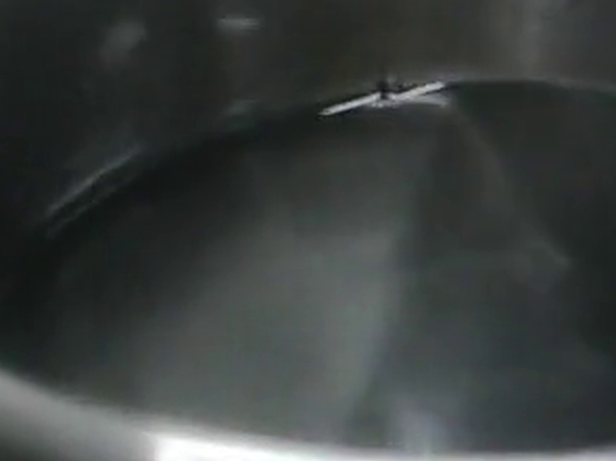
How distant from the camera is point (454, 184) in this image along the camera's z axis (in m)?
0.141

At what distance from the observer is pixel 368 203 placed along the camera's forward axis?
0.142m

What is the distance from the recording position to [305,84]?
5.53 inches

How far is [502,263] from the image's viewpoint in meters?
0.140

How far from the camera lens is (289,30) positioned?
0.447ft

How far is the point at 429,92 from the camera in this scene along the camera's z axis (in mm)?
140

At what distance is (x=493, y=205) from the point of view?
0.140 meters

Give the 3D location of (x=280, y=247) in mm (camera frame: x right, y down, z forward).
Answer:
(-4, 2, 140)

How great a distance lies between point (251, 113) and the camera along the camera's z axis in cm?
14.0

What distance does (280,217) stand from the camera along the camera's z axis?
14.1 cm

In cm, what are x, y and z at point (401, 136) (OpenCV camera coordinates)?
(1.3, -1.3, 14.1)
